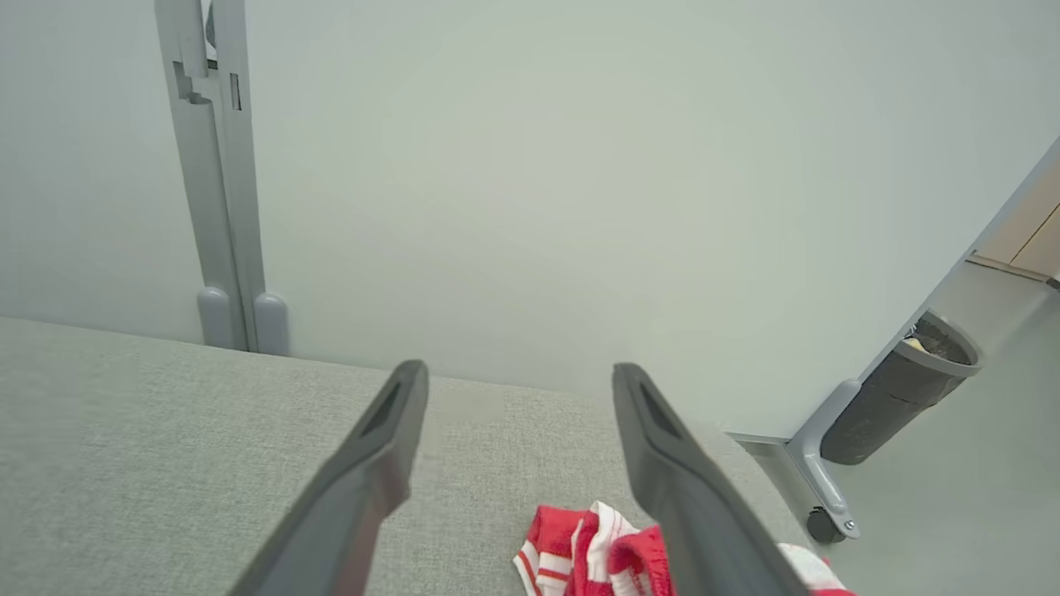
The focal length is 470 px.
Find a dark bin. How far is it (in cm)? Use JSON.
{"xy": [917, 377], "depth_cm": 82.7}
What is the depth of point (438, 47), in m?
0.472
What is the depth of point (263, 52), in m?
0.460
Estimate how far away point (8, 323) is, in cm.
33.4
